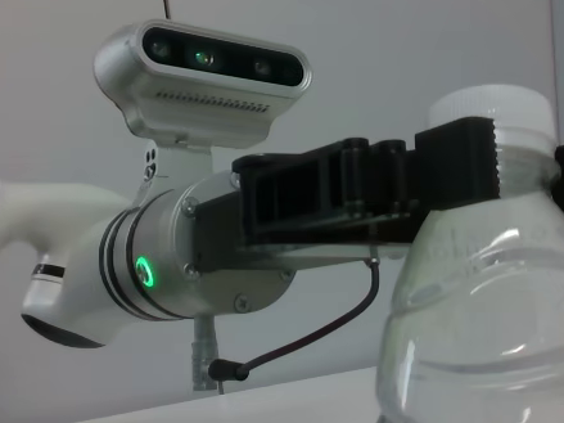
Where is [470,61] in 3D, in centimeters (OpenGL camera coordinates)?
(18.4, 14.6, -75.4)

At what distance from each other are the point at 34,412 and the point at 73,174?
22.0 centimetres

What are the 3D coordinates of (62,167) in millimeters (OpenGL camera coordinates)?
(-193, 39, -695)

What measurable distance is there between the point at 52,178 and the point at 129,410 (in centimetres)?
22.8

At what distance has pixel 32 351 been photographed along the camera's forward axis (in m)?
0.713

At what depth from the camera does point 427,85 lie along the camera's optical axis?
74.9 centimetres

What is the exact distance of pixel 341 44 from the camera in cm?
72.6

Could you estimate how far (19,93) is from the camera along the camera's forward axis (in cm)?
67.8

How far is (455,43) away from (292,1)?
0.164 metres

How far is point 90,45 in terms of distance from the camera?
2.245 feet

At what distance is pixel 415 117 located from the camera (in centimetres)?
75.0

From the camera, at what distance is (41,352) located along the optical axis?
0.715 m

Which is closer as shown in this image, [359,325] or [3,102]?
[3,102]

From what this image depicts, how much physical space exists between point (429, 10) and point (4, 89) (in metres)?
0.391

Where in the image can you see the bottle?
[504,351]

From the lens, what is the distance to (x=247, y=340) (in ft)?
2.466
